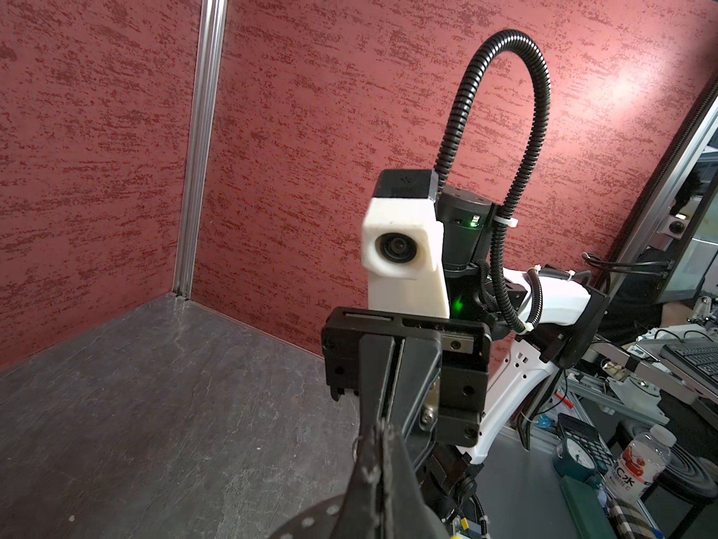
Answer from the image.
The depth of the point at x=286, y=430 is 60.1 cm.
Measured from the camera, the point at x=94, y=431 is 51.1 cm away.
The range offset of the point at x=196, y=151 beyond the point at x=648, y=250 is 18.7 cm.
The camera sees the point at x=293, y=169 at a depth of 76.6 cm.
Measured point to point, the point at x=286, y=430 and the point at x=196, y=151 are 65.3 cm apart.
